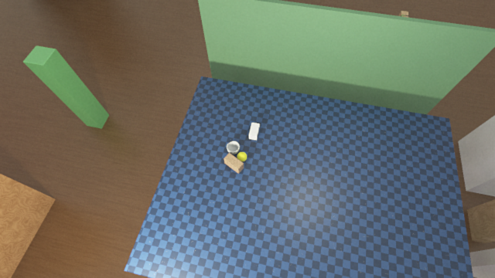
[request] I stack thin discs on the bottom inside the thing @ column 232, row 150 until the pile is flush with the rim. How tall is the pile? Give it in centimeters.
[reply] 3
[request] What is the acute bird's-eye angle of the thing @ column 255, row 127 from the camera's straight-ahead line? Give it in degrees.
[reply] 13
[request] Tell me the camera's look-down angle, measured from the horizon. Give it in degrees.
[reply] 61
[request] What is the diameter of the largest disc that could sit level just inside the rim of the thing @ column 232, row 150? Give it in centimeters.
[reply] 5
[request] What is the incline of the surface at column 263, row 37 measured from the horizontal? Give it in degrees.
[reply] 90
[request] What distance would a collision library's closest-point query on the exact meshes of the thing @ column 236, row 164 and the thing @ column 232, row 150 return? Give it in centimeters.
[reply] 1
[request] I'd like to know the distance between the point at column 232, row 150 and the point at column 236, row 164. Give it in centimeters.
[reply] 10
